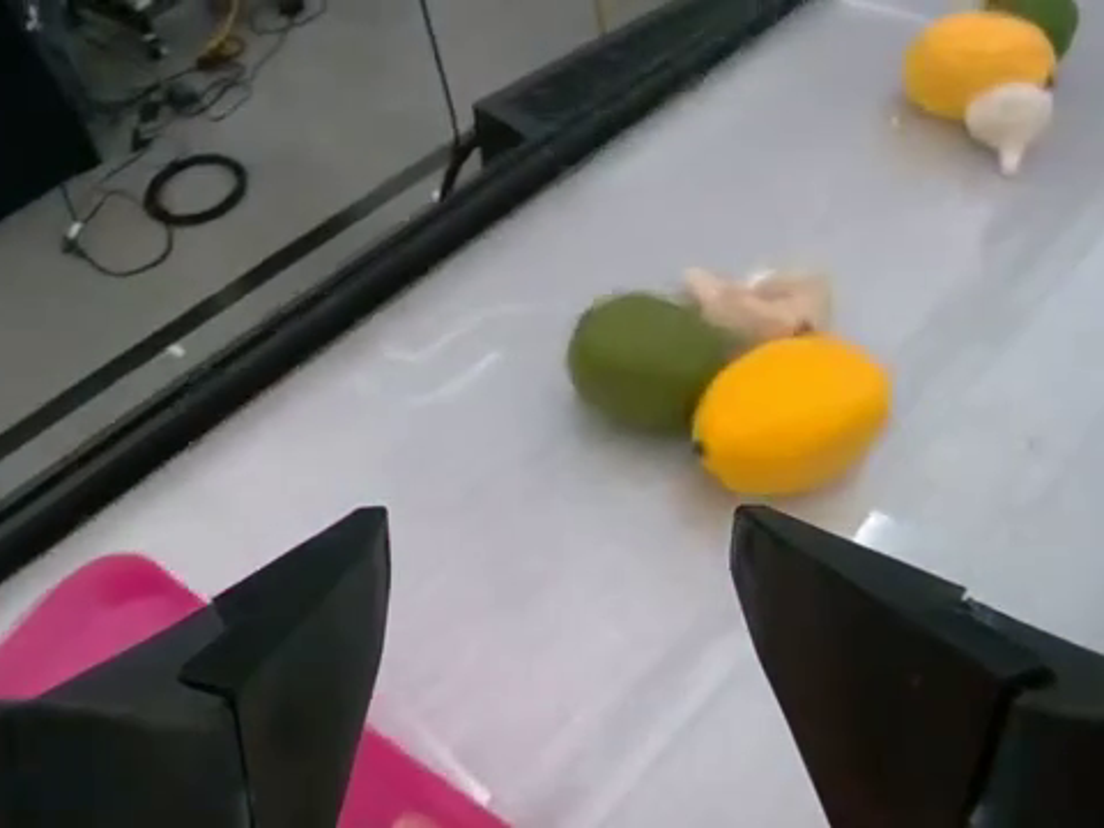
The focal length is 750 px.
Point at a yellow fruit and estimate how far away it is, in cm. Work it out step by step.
Position in the image: (796, 401)
Endpoints: (701, 461), (882, 370)
Span in the image = sqrt((882 - 701)^2 + (461 - 370)^2) = 203 px
Actual span: about 6.6 cm
Depth = focal length * actual span / span in the image = 750 * 6.6 / 203 = 24.4 cm
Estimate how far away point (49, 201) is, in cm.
198.3
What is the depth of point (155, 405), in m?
0.312
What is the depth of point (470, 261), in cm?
36.6
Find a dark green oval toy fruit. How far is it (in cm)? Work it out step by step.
Position in the image: (649, 355)
Endpoints: (581, 318), (697, 395)
Span in the image = sqrt((697 - 581)^2 + (395 - 318)^2) = 139 px
Actual span: about 5.1 cm
Depth = focal length * actual span / span in the image = 750 * 5.1 / 139 = 27.5 cm
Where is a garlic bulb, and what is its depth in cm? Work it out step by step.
Position in the image: (1006, 116)
Endpoints: (976, 97), (1035, 138)
Span in the image = sqrt((1035 - 976)^2 + (138 - 97)^2) = 72 px
Actual span: about 3.3 cm
Depth = focal length * actual span / span in the image = 750 * 3.3 / 72 = 34.4 cm
